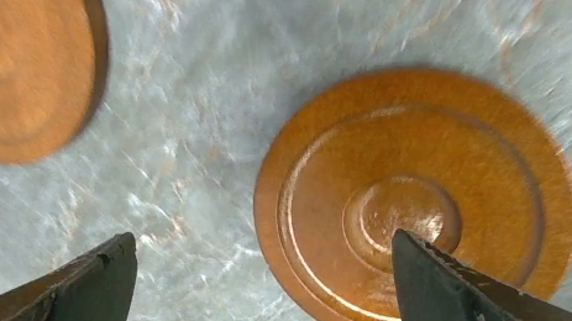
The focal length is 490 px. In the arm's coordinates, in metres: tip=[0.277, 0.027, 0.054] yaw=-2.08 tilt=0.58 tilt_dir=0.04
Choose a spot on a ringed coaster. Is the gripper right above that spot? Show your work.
Ringed coaster: pixel (428, 152)
Going straight down, the gripper lands at: (291, 204)
Offset right in the picture ≈ 0.045 m
Offset up in the picture ≈ 0.024 m
Picture right, in the arm's axes = (cos(yaw), sin(yaw)) = (cos(-2.08), sin(-2.08)) = (-0.487, -0.873)
Picture up, in the arm's axes = (-sin(yaw), cos(yaw)) = (0.873, -0.487)
Move = offset right * picture right + offset up * picture up = 0.045 * (-0.487, -0.873) + 0.024 * (0.873, -0.487) = (-0.001, -0.051) m
New position = tip + move = (0.277, 0.027) + (-0.001, -0.051) = (0.276, -0.024) m
Length of the move = sqrt((-0.001)^2 + (-0.051)^2) = 0.051 m
Lined up (within 0.02 m)? 0.051 >= 0.02, so no
